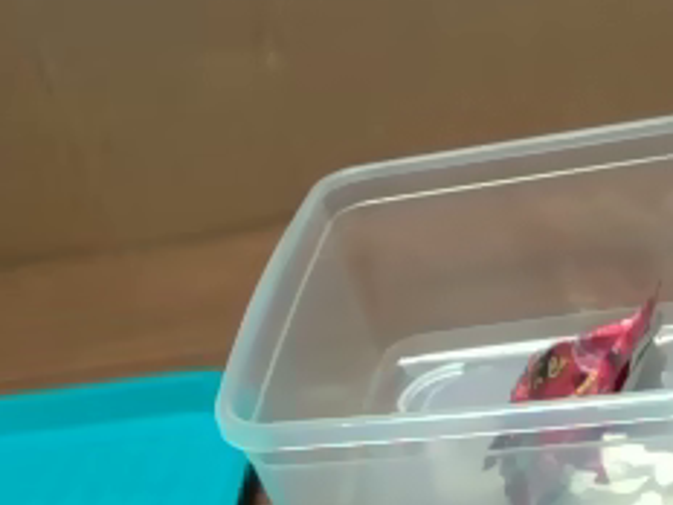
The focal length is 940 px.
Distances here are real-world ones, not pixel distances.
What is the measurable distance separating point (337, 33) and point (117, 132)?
171 millimetres

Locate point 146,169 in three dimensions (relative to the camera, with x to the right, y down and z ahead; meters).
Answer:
(-0.132, -0.058, 0.666)

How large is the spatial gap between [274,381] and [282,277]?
0.156ft

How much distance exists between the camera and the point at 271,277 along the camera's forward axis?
0.349 metres

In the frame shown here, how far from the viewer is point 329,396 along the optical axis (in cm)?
37.4

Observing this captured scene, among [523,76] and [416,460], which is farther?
[523,76]

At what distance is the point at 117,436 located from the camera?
0.476 metres

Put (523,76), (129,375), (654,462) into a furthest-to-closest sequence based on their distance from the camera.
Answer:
(523,76)
(129,375)
(654,462)

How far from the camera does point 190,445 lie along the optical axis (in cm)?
45.2

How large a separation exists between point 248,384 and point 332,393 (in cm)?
8.7

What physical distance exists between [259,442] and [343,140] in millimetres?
387

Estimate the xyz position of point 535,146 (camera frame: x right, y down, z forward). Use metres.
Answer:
(0.087, -0.046, 0.408)

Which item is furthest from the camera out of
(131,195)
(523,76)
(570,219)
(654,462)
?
(131,195)

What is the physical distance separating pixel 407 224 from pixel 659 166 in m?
0.113

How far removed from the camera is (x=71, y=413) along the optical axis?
1.614ft

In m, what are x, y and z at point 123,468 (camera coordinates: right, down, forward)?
(-0.100, 0.102, 0.452)

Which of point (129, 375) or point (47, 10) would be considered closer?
point (129, 375)

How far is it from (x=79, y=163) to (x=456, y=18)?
0.283 meters

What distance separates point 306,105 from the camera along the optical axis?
2.051 ft

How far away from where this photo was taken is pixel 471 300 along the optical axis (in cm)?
44.6

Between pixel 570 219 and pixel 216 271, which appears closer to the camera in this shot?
pixel 570 219

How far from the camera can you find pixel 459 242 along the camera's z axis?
1.412ft

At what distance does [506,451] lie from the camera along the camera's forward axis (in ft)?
0.848
